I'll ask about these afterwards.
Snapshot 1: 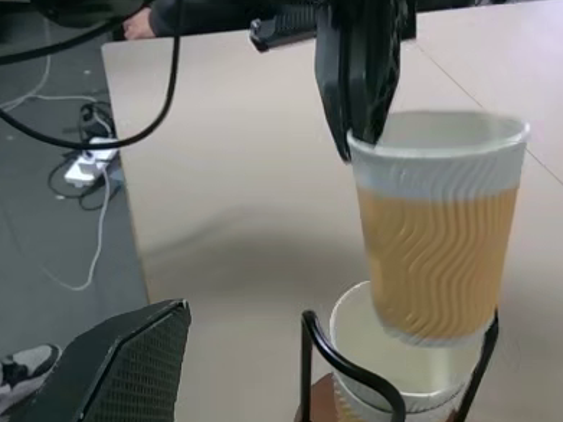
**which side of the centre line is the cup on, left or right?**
Right.

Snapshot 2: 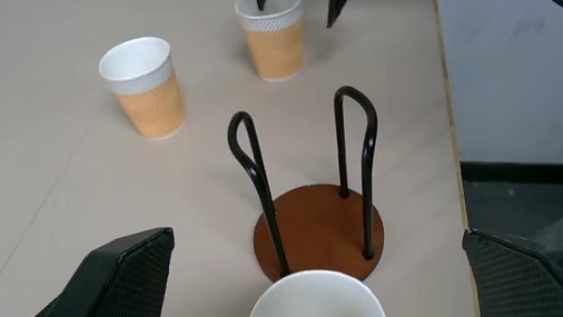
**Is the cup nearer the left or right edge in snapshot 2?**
Left.

